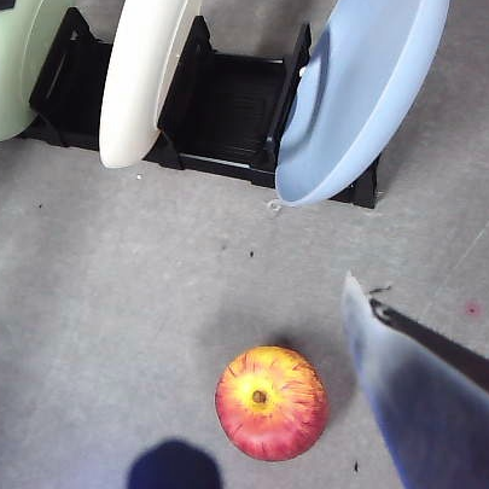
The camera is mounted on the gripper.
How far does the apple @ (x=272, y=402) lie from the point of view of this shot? 34.3cm.
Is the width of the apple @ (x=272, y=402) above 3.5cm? Yes.
